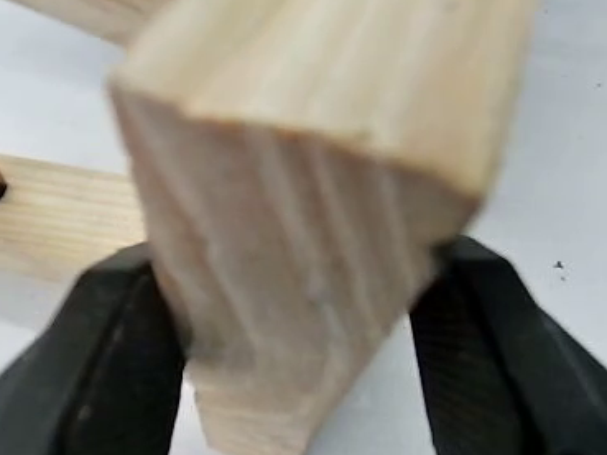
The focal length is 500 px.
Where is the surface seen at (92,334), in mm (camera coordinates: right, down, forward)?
(-26, 13, 61)

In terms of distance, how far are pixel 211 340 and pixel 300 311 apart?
0.020 m

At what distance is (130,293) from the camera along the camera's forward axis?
6.6 cm

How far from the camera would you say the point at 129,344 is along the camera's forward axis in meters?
0.064

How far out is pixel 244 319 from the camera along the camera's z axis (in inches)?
2.97

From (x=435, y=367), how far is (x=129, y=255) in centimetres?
4.9

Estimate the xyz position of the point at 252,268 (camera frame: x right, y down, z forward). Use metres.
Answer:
(-0.007, 0.006, 0.066)

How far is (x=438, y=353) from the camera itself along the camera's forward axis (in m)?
0.076

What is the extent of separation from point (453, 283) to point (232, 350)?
0.121 ft

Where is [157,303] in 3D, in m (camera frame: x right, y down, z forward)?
(-0.022, 0.011, 0.072)

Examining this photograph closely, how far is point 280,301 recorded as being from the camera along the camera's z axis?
70 mm

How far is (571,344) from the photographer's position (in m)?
0.065

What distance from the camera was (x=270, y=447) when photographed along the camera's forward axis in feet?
0.396

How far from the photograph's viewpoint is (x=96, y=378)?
0.058 metres

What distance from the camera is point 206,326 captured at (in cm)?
7.9

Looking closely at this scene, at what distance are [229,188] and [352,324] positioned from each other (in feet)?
0.090

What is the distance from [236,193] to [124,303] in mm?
22
